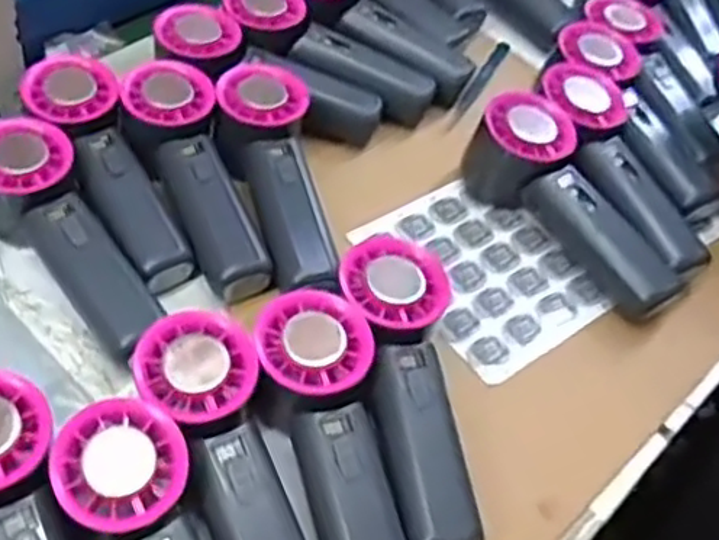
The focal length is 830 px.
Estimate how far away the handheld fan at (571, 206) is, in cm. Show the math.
Opposite edges: (478, 125), (685, 287)
Physical span ≈ 16.1 cm
Apparent span = √((685 − 478)² + (287 − 125)²) = 263 px
Depth = focal length × physical span / apparent span = 830 × 16.1 / 263 = 50.8 cm
